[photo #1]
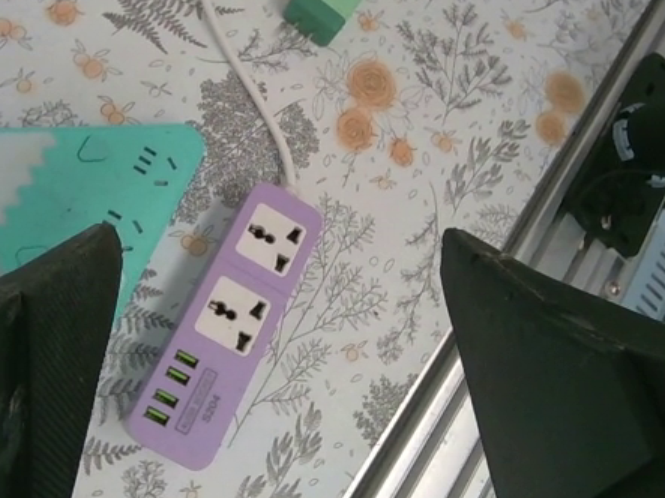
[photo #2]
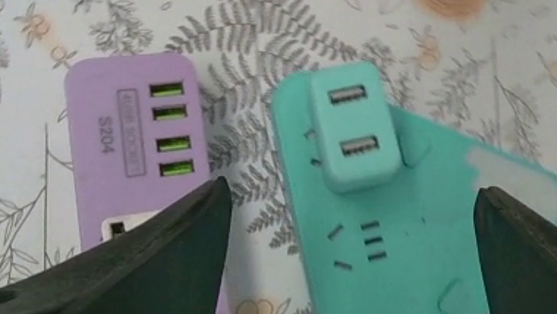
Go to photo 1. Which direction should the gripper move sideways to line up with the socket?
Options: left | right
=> left
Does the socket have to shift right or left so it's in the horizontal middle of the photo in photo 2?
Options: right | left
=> left
